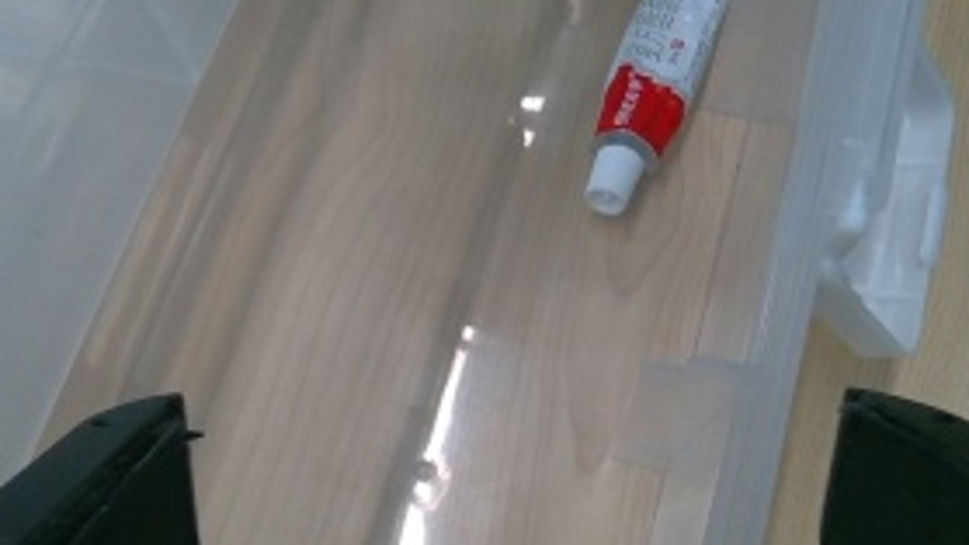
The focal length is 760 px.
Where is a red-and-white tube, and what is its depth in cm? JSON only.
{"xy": [661, 57], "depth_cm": 23.9}
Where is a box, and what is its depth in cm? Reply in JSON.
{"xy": [477, 369], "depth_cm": 23.5}
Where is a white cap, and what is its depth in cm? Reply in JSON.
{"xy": [616, 171], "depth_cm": 22.9}
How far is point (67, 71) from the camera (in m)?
0.30
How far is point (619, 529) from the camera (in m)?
0.22
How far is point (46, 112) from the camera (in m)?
0.29
